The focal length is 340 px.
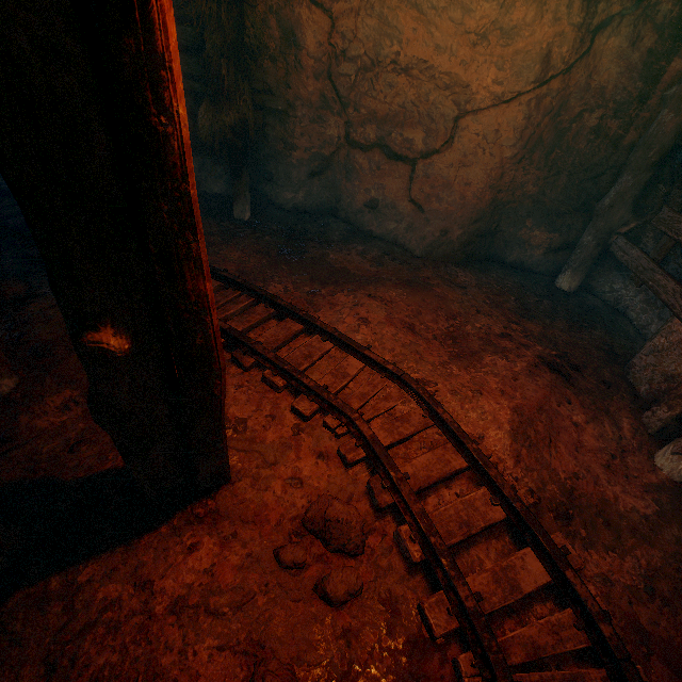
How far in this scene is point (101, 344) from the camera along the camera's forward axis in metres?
1.25

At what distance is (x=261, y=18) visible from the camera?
14.8 feet

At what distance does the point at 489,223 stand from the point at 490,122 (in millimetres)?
1418

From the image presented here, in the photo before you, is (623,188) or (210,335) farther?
(623,188)

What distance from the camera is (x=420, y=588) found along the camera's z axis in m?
2.14

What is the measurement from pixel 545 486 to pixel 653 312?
371 cm

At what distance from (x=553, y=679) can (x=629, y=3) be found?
6.48 m

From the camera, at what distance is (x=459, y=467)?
2670 millimetres

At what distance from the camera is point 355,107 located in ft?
16.8

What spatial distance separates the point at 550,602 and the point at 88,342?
297 centimetres

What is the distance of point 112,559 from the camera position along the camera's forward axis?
2.01 metres

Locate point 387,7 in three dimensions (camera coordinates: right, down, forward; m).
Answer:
(0.57, -4.13, 4.23)

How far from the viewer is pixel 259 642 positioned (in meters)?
1.76

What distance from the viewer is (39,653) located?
5.54 feet

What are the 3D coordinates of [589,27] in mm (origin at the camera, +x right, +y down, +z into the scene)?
(2962, -3735, 4059)

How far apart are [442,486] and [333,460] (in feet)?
2.92

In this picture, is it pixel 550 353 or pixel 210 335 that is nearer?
pixel 210 335

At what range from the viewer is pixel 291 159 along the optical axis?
5.80 m

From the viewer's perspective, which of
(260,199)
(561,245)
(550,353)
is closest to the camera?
(550,353)

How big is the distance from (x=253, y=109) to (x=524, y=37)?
3574mm

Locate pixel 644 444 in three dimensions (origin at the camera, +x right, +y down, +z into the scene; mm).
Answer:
(2905, 996, 3268)

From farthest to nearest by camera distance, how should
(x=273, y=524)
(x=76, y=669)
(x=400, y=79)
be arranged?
(x=400, y=79)
(x=273, y=524)
(x=76, y=669)

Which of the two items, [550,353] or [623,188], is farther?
[623,188]
